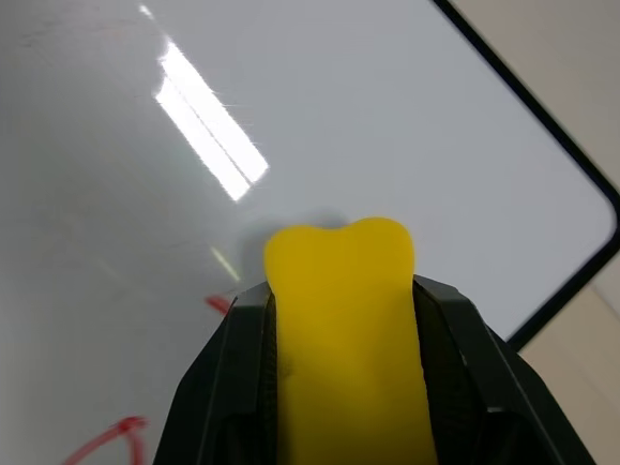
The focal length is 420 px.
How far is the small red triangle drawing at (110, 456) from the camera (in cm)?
10.1
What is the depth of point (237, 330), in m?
0.07
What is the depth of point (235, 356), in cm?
7.0
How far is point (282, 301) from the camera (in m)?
0.09
